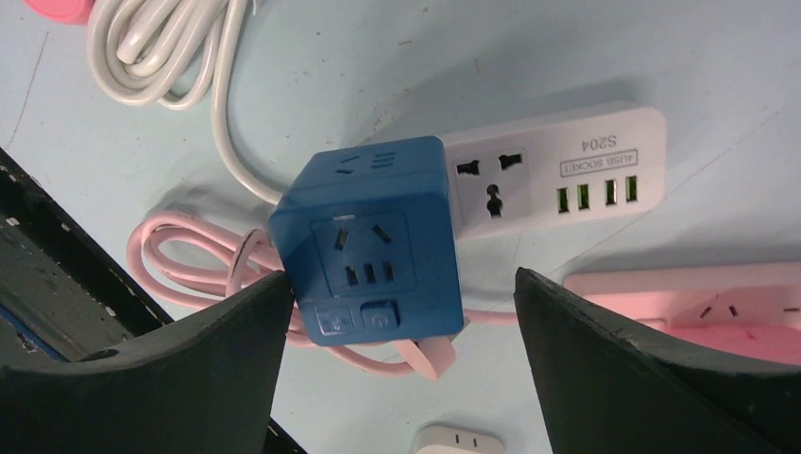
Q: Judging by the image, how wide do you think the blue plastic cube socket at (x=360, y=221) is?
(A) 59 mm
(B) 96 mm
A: (A)
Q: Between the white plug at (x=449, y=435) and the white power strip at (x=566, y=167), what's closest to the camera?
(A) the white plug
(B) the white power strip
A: (B)
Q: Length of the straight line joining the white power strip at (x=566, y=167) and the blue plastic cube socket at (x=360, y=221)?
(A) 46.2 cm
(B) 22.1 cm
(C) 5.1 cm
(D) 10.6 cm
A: (D)
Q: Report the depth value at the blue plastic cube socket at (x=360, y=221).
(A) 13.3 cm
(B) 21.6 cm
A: (A)
